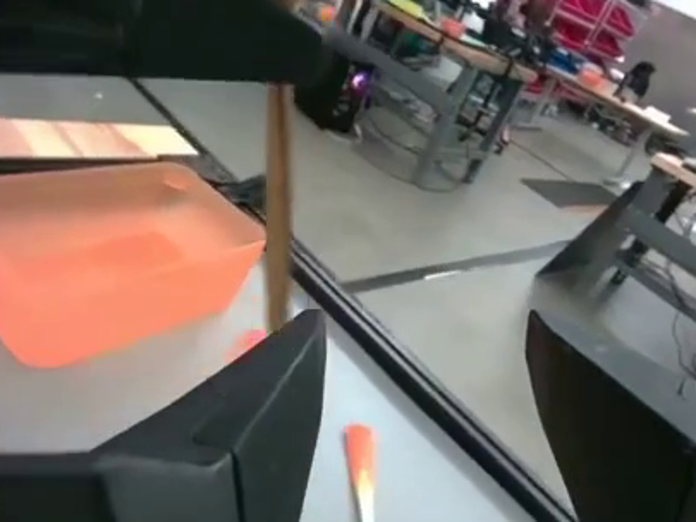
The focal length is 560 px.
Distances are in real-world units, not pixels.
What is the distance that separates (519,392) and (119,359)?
5.971 ft

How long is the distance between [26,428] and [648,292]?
348.6cm

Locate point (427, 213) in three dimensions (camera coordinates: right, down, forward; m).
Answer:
(0.435, -0.259, 3.019)

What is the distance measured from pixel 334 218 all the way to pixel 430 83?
3.999ft

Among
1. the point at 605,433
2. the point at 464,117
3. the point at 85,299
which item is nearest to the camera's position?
the point at 605,433

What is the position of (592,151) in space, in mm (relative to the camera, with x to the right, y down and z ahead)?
(2547, -1138, 5617)

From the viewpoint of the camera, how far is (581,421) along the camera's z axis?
8.4 centimetres

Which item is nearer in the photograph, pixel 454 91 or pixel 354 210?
pixel 354 210

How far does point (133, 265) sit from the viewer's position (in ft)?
1.55

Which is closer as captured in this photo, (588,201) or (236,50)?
(236,50)

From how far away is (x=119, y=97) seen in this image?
9.292ft

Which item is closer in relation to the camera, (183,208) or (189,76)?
(189,76)

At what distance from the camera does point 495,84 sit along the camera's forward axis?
3.46 metres

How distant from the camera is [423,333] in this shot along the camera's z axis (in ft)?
6.80

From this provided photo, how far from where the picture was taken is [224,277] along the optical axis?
1.426 ft

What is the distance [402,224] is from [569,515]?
2.44 meters

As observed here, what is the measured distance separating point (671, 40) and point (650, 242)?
3611 mm

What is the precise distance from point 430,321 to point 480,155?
1.77 meters

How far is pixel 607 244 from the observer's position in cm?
272.0

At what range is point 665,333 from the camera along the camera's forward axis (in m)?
2.82

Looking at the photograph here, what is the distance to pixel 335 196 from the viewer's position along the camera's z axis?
2775mm

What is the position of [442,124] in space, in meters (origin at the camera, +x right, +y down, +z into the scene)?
(0.562, -0.808, 3.248)

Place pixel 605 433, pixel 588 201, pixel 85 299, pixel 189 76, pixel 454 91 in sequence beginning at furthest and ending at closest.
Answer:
pixel 588 201, pixel 454 91, pixel 85 299, pixel 189 76, pixel 605 433
